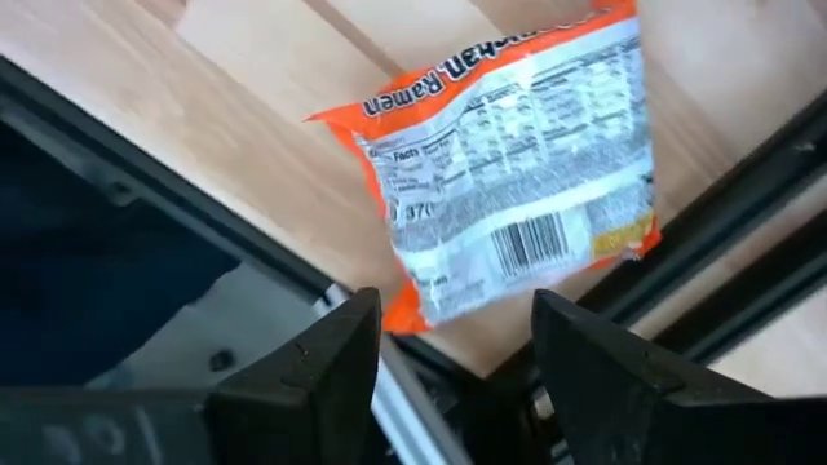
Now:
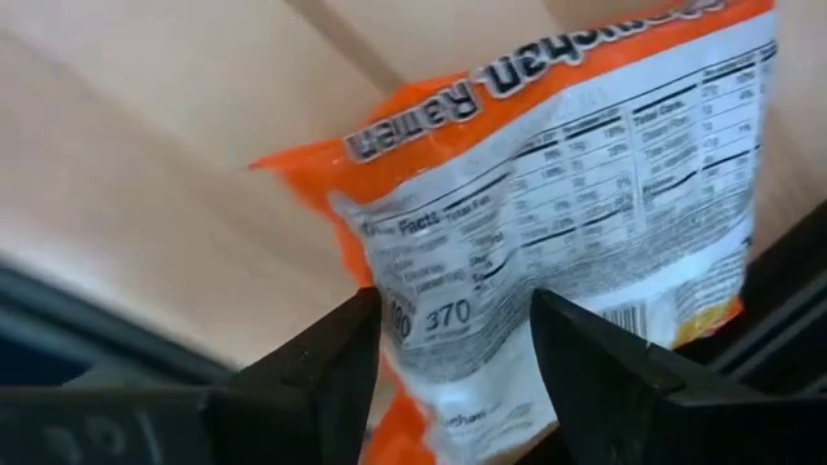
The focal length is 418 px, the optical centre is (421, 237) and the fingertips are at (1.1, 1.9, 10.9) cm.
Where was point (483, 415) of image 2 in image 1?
[445, 280]
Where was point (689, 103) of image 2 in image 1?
[572, 80]
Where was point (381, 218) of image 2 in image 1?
[383, 150]
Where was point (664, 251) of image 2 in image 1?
[569, 176]
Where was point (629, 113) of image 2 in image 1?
[529, 86]
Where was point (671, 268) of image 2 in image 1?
[576, 189]
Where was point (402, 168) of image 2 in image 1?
[397, 122]
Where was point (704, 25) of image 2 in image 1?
[576, 31]
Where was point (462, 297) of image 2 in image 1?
[429, 200]
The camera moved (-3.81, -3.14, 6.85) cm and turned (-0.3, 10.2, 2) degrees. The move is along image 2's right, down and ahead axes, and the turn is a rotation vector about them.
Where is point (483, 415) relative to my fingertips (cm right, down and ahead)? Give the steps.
In image 1: (445, 280)
Lens distortion: small
Without the rotation = (445, 280) rotated by (0.3, -10.2, -2) degrees = (372, 278)
Shift in y = 278 - 415 = -137 px
Pixels from centre = 278 - 237 = 41 px
Depth = (focal length * move down - pixels from centre * move ahead) / shift = (418 * (-3.14) - 41 * 6.85) / (-137) = (-1312.52 - 280.85) / (-137) = -1593.37 / (-137) = 11.6 cm
Right of the camera = (x - centre x) * depth / focal length = (483 - 421) * 11.6 / 418 = 1.7 cm
Down from the camera = (y - centre y) * depth / focal length = (415 - 237) * 11.6 / 418 = 4.9 cm
From the fingertips = (right, down, depth) - fingertips = (1.7, 4.9, 11.6) - (1.1, 1.9, 10.9) = (0.6, 3.0, 0.7) cm
If I closed now, would that point be between the fingertips? no
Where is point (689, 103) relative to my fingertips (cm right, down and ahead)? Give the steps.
In image 1: (572, 80)
Lens distortion: small
Without the rotation = (572, 80) rotated by (0.3, -10.2, -2) degrees = (487, 81)
Shift in x = 487 - 689 = -202 px
Pixels from centre = 487 - 421 = 66 px
Depth = (focal length * move right - pixels from centre * move ahead) / shift = (418 * (-3.81) - 66 * 6.85) / (-202) = (-1592.58 - 452.1) / (-202) = -2044.68 / (-202) = 10.1 cm
Right of the camera = (x - centre x) * depth / focal length = (689 - 421) * 10.1 / 418 = 6.5 cm
Down from the camera = (y - centre y) * depth / focal length = (103 - 237) * 10.1 / 418 = -3.2 cm
From the fingertips = (right, down, depth) - fingertips = (6.5, -3.2, 10.1) - (1.1, 1.9, 10.9) = (5.4, -5.1, -0.8) cm
If I closed now, would that point be between the fingertips? no
